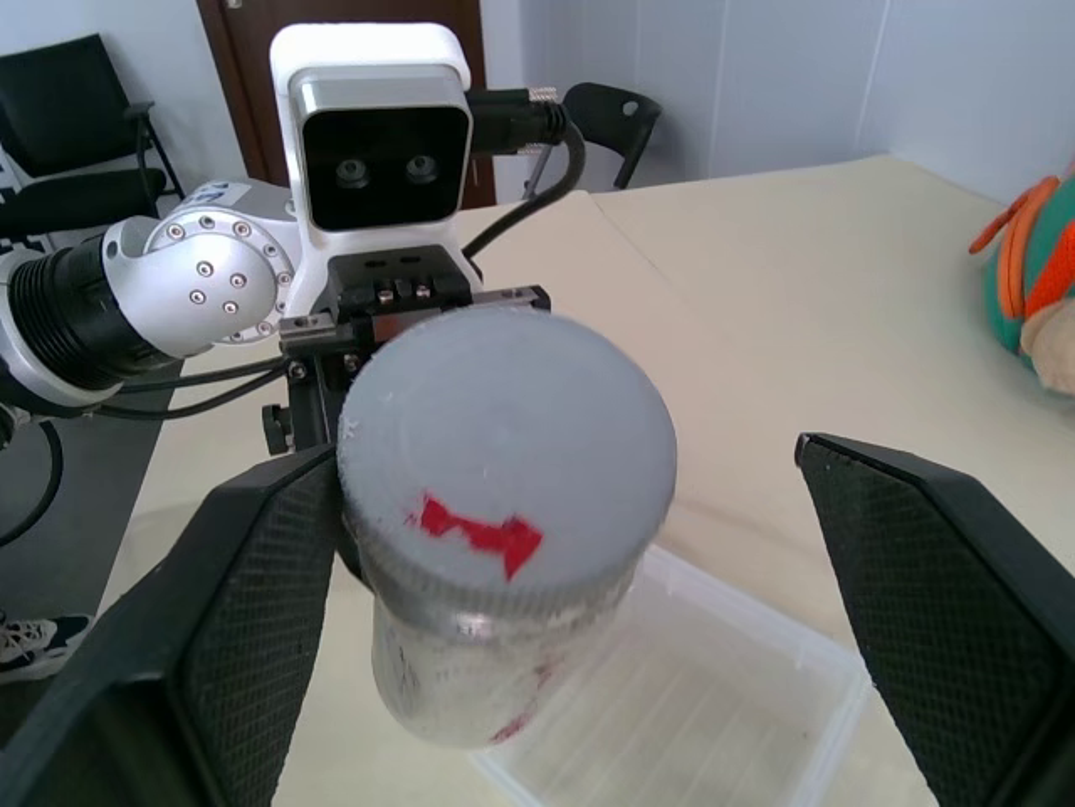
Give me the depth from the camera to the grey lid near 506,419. roughly 93 mm
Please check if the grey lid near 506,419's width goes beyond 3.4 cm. yes
